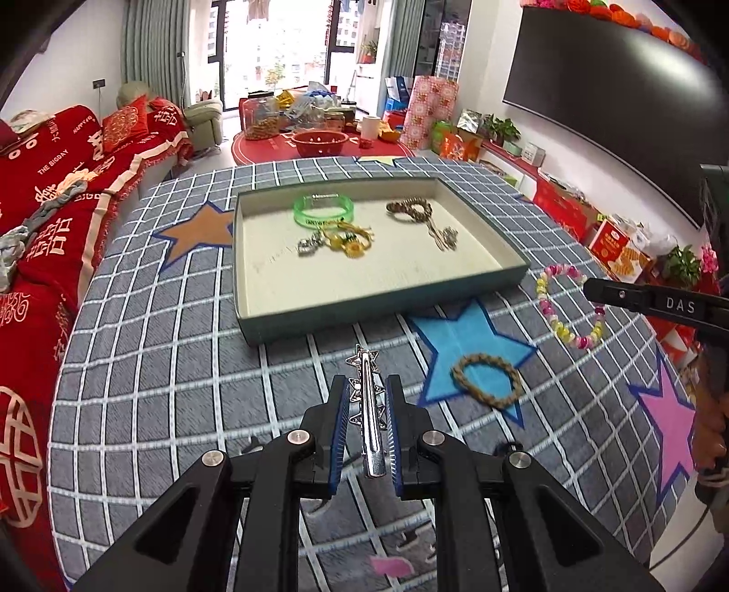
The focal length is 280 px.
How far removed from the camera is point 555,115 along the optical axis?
1296 millimetres

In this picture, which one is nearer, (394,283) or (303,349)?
(303,349)

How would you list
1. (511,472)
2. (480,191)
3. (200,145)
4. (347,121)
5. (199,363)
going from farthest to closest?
1. (200,145)
2. (347,121)
3. (480,191)
4. (199,363)
5. (511,472)

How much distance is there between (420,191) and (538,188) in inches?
60.54

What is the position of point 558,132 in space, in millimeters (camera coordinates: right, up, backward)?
(1442, 1353, -1434)

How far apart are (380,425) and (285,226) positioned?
268 millimetres

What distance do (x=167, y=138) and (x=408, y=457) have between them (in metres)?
2.173

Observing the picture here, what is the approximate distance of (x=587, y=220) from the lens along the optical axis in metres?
1.153

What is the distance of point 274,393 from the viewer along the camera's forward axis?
18.5 cm

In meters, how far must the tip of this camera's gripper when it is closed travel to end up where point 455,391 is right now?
0.100

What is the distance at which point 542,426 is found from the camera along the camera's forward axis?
182 mm

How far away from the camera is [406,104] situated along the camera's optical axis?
2466mm

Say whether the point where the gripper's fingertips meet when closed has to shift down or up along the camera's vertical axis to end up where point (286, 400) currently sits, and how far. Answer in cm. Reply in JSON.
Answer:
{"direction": "down", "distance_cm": 2.7}

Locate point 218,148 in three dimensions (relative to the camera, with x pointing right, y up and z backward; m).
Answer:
(-1.431, 1.566, -2.094)

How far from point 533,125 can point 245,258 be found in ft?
8.179

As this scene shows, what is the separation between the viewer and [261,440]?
16.2 cm

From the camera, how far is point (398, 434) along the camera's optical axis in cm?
7.9

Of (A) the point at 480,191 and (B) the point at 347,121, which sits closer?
(A) the point at 480,191

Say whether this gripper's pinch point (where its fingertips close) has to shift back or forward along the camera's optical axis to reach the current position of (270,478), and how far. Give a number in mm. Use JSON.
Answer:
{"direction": "back", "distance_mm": 74}

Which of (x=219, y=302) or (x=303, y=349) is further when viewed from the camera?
(x=219, y=302)

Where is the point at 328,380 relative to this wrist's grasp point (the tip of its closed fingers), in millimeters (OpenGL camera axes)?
(-28, -15, -66)

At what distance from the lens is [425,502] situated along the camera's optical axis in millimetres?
144

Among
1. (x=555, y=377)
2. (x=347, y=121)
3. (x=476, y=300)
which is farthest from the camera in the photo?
(x=347, y=121)

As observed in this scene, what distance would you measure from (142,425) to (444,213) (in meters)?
0.427

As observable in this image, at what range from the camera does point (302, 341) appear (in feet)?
0.709

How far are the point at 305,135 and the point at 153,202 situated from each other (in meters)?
0.619

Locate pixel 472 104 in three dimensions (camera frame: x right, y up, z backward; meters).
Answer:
(1.043, 2.067, -2.096)
